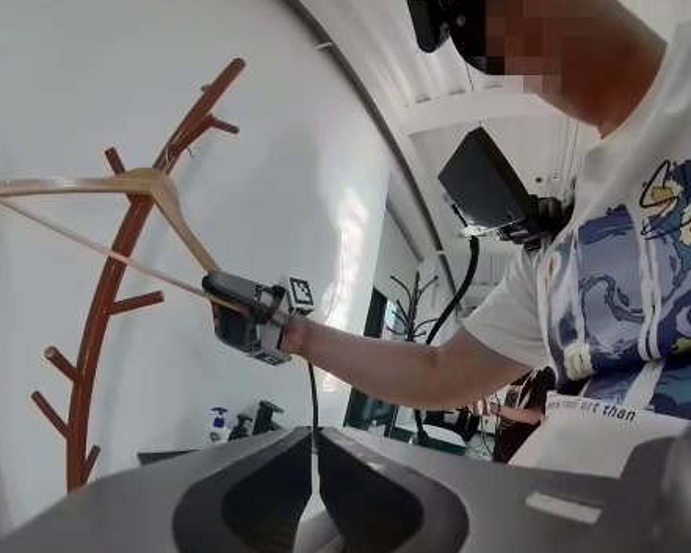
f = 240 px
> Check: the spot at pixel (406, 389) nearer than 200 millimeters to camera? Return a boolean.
false
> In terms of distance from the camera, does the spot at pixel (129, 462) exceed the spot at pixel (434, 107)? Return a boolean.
false
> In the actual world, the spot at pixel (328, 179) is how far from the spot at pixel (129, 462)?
Somewhere around 1306 millimeters.
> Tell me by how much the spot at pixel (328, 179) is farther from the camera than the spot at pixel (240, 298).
By about 773 millimeters.
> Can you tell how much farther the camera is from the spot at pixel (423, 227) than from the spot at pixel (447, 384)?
Something like 2294 millimeters.
